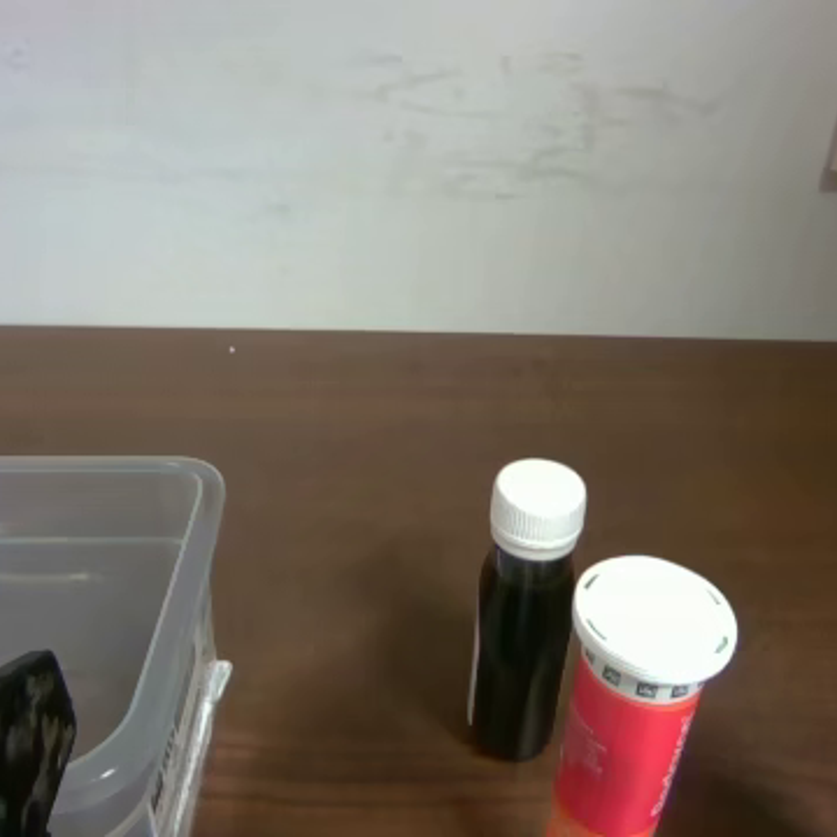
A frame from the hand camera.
the black bottle at 524,605 left or right of hand: Right.
range to the black bottle at 524,605: 244 millimetres.
